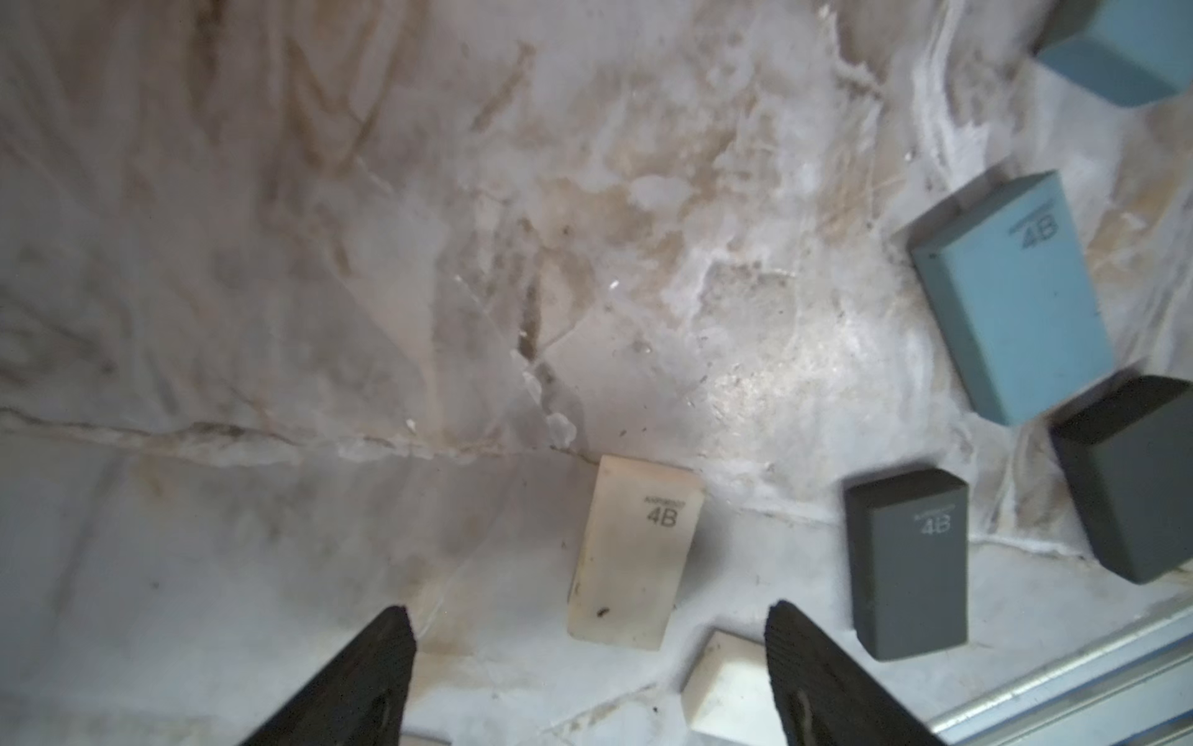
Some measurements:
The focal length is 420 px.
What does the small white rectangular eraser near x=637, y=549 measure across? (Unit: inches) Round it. about 1in
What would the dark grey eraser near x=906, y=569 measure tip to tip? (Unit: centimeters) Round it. about 4cm
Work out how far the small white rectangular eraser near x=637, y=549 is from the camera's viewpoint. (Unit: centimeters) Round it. about 10cm
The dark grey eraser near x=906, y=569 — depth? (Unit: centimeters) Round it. about 10cm
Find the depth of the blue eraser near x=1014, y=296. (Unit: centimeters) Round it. about 9cm
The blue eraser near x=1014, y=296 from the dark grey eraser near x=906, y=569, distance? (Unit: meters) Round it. about 0.06m
